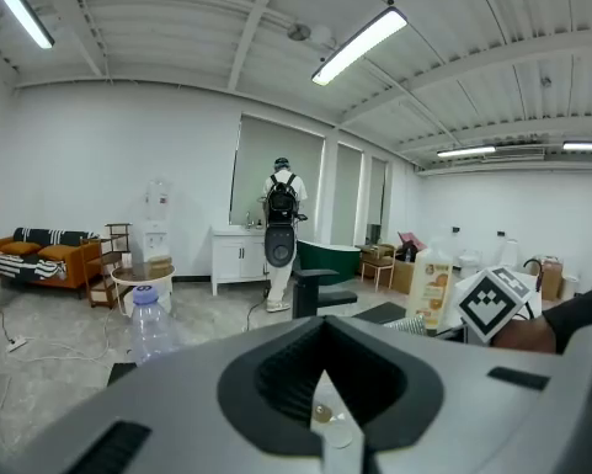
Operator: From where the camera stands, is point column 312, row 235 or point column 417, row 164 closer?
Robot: point column 312, row 235
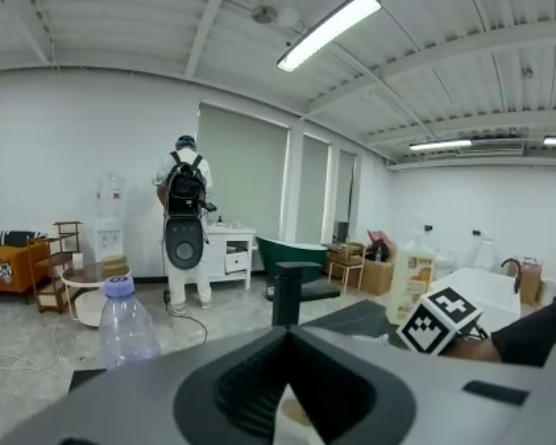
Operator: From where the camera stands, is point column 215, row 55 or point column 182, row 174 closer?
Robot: point column 182, row 174
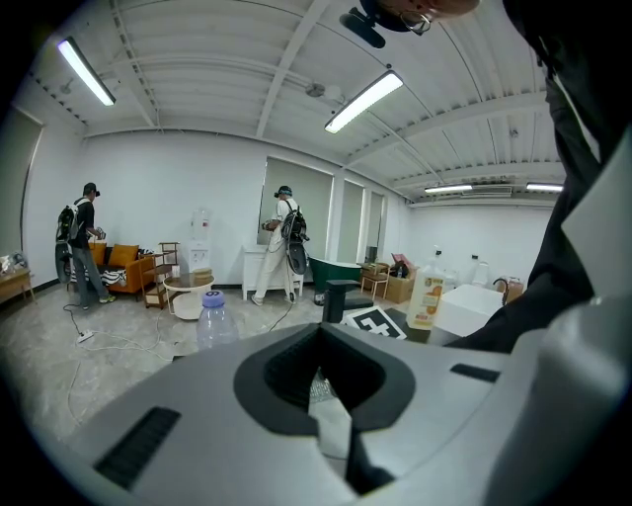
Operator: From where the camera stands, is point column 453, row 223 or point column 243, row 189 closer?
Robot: point column 243, row 189
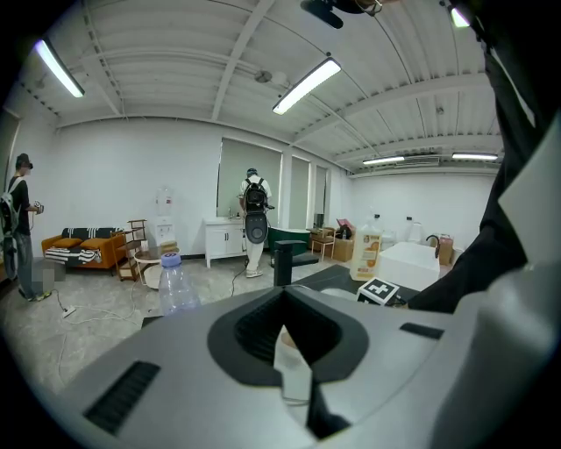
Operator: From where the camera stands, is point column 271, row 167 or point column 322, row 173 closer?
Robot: point column 271, row 167
